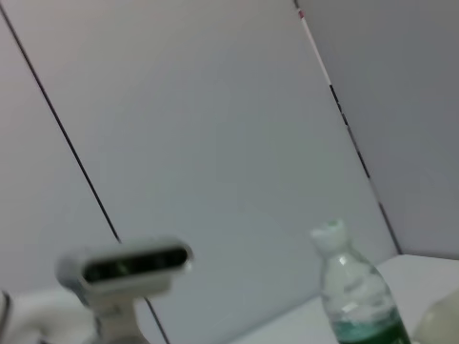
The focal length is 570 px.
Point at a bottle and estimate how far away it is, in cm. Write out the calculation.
Position in the image: (358, 302)
Endpoints: (334, 333), (397, 308)
Apparent size = sqrt((397 - 334)**2 + (333 - 308)**2) = 68 px
Real size ~ 5.7 cm
Distance from the camera = focal length * real size / apparent size = 570 * 5.7 / 68 = 47.8 cm
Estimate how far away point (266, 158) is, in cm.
88.3
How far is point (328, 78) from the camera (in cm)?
90.2
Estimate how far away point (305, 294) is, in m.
0.918
